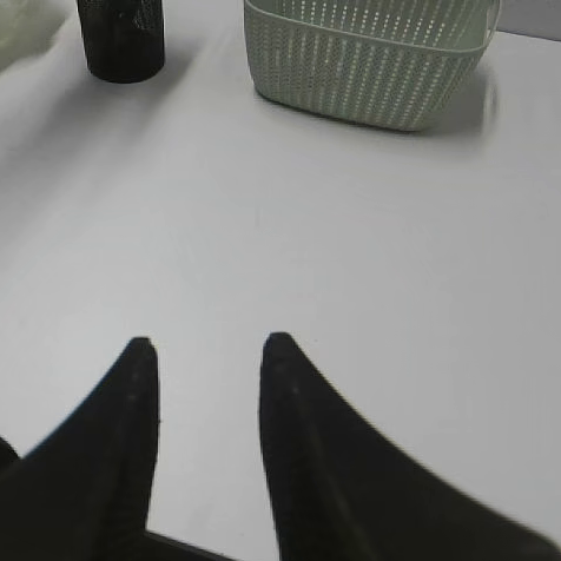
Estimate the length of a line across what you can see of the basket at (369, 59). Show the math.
True span ≈ 18.3 cm
Edges: (249, 66), (475, 66)
Span in pixels = 475 − 249 = 226 px
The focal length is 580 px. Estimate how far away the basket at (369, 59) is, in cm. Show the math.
Distance from the camera = focal length × true span ÷ span in pixels = 580 × 18.3 ÷ 226 = 47.0 cm
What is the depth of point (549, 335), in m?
0.38
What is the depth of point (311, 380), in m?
0.10
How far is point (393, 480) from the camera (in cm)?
7.1
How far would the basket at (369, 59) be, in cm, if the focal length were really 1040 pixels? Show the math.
Distance from the camera = focal length × true span ÷ span in pixels = 1040 × 18.3 ÷ 226 = 84.2 cm
